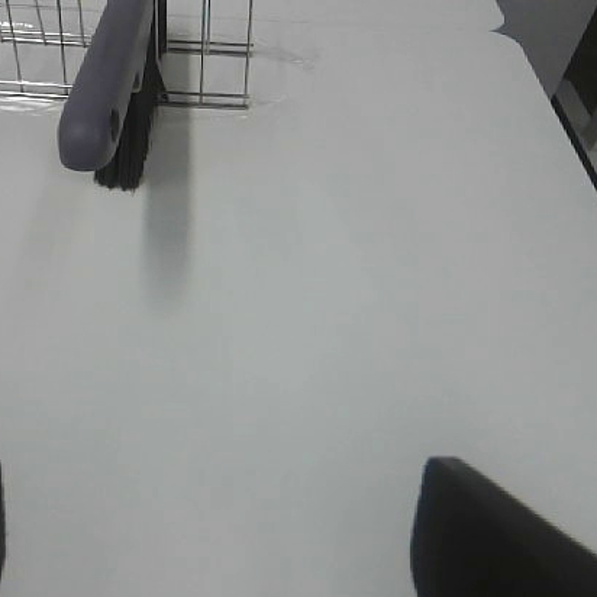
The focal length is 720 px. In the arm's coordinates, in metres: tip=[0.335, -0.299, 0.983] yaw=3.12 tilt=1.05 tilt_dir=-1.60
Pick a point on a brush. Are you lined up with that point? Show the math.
Brush: at (105, 89)
Going straight down, the gripper lands: below the picture
Error right in the picture ≈ -0.049 m
Error up in the picture ≈ 0.282 m
Picture right, in the arm's axes = (cos(yaw), sin(yaw)) = (cos(3.12), sin(3.12)) = (-1.000, 0.022)
Picture up, in the arm's axes = (-sin(yaw), cos(yaw)) = (-0.022, -1.000)
Move = error right · picture right + error up · picture up = -0.049 · (-1.000, 0.022) + 0.282 · (-0.022, -1.000) = (0.043, -0.283) m
Target = tip + move = (0.335, -0.299) + (0.043, -0.283) = (0.378, -0.582) m
Distance to move = √(0.043² + (-0.283)²) = 0.286 m
Lined up (within 0.02 m)? 0.286 ≥ 0.02, so no
